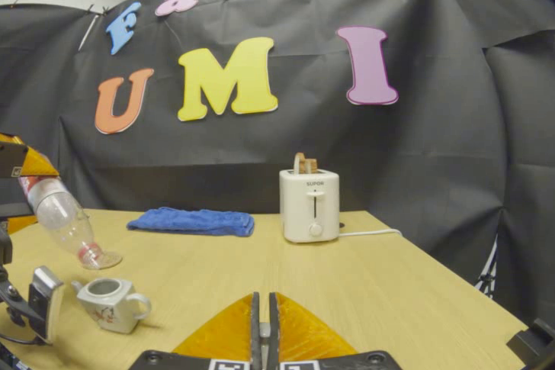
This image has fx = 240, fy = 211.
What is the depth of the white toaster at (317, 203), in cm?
52.5
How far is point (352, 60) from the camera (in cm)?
60.5
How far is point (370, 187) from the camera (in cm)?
71.2
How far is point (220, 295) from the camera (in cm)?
31.9
